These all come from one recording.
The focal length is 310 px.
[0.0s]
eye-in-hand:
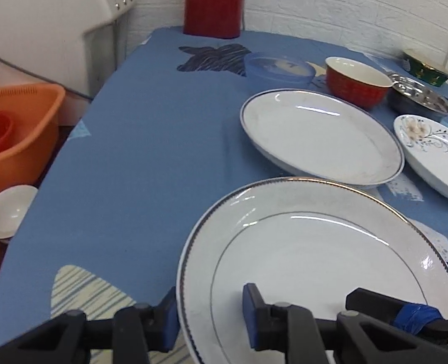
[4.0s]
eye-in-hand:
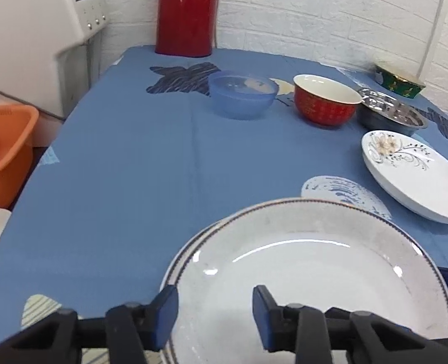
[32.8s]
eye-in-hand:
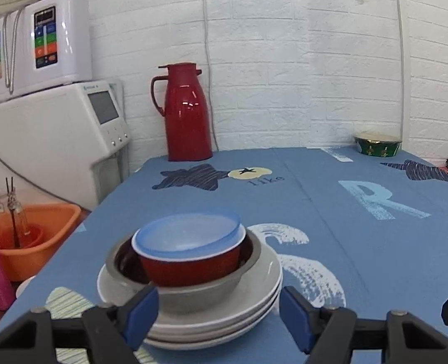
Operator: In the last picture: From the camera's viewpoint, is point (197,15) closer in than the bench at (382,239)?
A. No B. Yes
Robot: A
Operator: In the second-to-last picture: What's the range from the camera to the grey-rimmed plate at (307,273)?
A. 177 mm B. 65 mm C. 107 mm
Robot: A
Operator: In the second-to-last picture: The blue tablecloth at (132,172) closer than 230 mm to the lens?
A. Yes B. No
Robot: B
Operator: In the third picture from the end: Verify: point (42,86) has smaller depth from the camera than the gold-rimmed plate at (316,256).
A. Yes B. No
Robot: B
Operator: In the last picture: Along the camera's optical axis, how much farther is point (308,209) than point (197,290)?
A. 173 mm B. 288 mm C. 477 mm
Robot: B
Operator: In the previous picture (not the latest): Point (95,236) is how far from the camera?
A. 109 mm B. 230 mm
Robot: B
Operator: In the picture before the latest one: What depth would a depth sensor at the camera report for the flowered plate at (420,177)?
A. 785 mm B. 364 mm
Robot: B
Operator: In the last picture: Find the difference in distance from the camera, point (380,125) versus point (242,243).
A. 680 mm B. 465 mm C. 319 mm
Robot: A
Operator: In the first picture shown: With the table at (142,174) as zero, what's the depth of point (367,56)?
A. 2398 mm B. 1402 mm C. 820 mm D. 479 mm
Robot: D
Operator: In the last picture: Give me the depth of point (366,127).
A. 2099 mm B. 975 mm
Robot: B
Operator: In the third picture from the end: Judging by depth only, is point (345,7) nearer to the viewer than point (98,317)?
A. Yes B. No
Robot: B
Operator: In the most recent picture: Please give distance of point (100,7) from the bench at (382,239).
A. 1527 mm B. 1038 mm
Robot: B
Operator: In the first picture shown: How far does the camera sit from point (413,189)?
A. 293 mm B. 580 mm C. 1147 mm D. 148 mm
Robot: A
